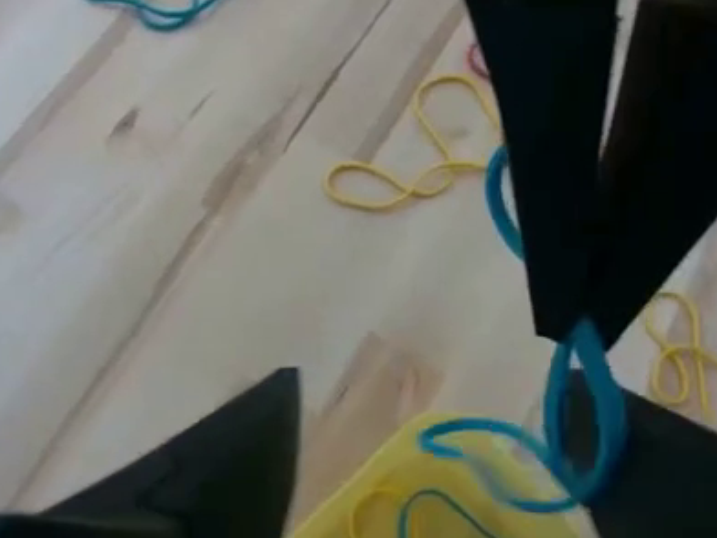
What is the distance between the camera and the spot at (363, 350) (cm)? approx. 29.0 centimeters
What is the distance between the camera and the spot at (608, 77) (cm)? approx. 6.6 centimeters
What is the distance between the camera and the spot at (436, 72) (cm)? approx. 34.8 centimeters
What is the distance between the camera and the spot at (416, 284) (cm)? approx. 30.2 centimeters
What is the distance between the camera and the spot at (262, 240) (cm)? approx. 30.9 centimeters
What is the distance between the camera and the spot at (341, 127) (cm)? approx. 33.4 centimeters
